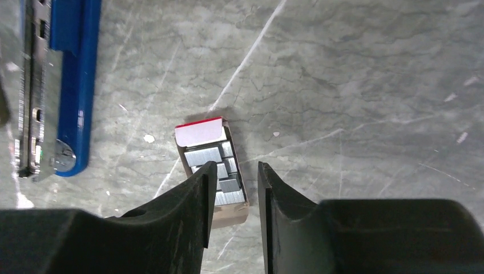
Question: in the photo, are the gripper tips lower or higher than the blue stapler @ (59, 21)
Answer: lower

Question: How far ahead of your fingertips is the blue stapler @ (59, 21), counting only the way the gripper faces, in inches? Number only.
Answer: 2.5

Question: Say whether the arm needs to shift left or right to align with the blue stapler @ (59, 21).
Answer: left

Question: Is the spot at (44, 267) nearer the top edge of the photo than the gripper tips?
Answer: no

